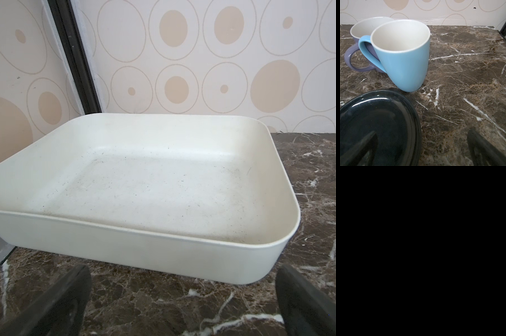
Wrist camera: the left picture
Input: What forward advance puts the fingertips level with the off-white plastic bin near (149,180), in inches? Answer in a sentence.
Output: The off-white plastic bin near (149,180) lies ahead of the gripper tips, along the gripper axis, by 9 inches.
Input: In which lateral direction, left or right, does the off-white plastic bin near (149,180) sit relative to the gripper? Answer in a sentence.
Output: Measured against the claw, the off-white plastic bin near (149,180) lies left.
